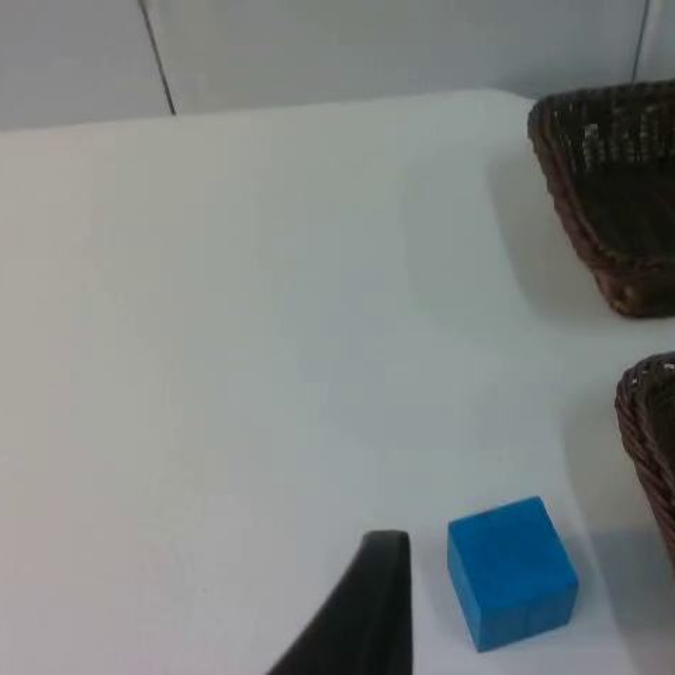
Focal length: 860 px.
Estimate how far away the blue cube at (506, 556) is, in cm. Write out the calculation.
True size ≈ 6.5 cm
Endpoints: (490, 509), (534, 635)
Size in the image = √((534 − 490)² + (635 − 509)²) = 133 px
Distance = focal length × true size ÷ size in the image = 860 × 6.5 ÷ 133 = 42.0 cm
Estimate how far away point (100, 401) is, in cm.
52.8
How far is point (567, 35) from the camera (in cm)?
72.1
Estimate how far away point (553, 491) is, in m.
0.48
